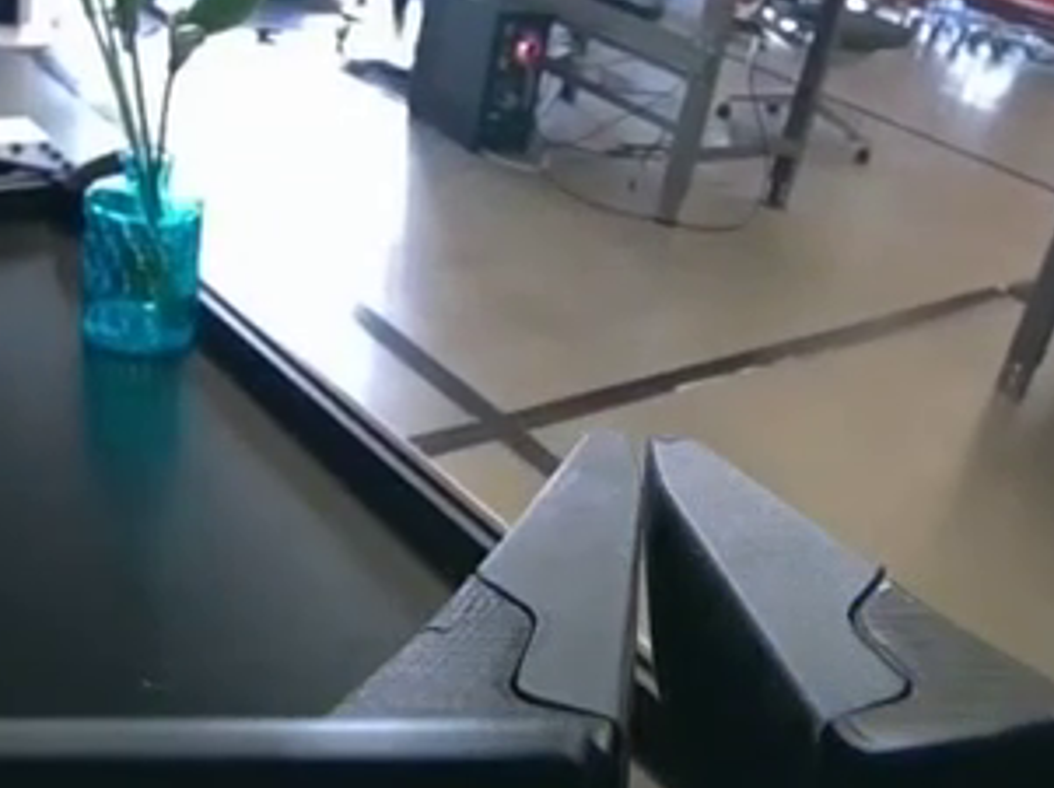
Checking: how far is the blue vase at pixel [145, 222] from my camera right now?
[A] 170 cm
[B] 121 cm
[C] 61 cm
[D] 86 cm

[C] 61 cm

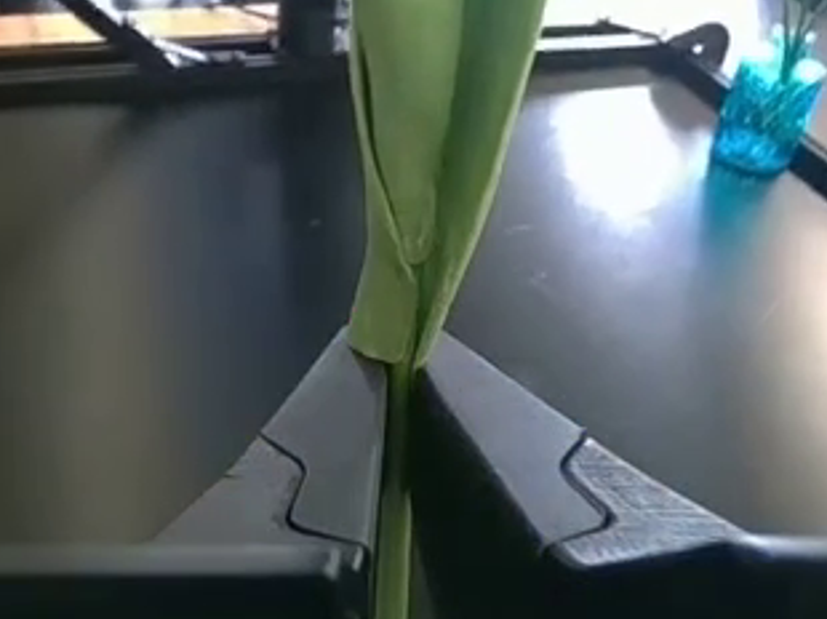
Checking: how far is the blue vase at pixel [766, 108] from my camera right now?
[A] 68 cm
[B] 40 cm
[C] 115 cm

[A] 68 cm

